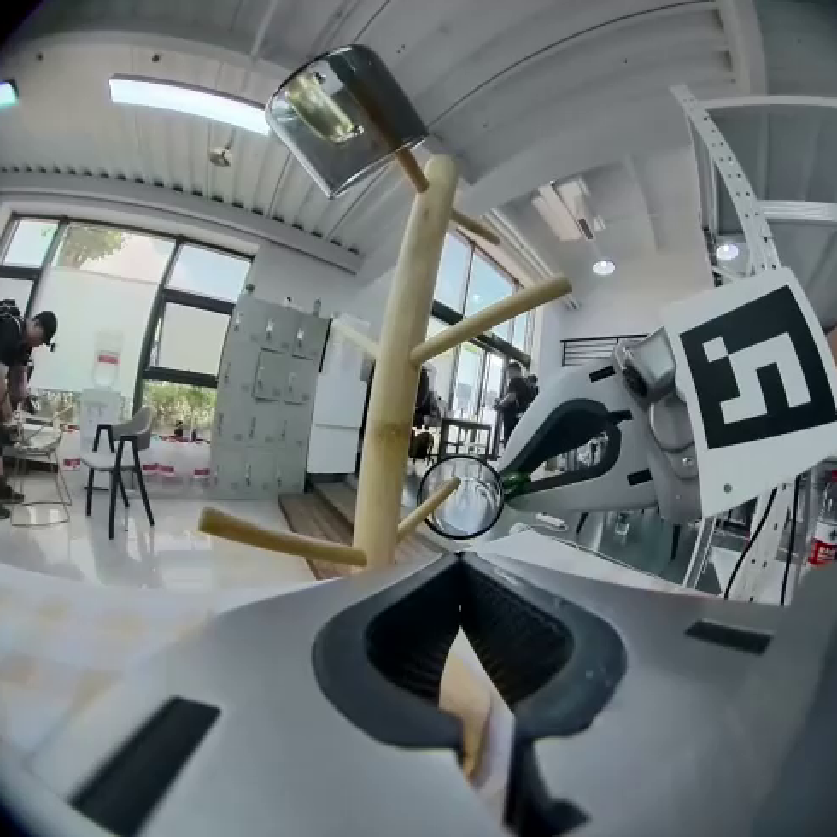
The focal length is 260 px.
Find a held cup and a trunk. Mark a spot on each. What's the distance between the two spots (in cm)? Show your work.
Held cup: pixel (462, 499), depth ≈ 16.9 cm
Trunk: pixel (407, 340), depth ≈ 10.8 cm
Difference across the image ≈ 9.0 cm
Depth difference = 16.9 − 10.8 = 6.1 cm
Total distance = √(difference across the image² + depth difference²) = √(9.0² + 6.1²) = 10.9 cm
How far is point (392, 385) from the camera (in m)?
0.107
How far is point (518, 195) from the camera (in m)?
1.477
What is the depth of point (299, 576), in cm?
123.9
